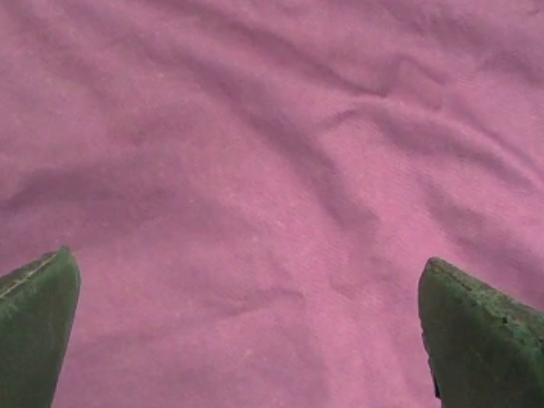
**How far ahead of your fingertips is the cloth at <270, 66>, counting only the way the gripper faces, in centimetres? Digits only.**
11.9

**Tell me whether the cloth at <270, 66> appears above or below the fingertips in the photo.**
above

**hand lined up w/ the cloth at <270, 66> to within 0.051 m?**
yes

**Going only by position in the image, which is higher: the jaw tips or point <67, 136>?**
point <67, 136>

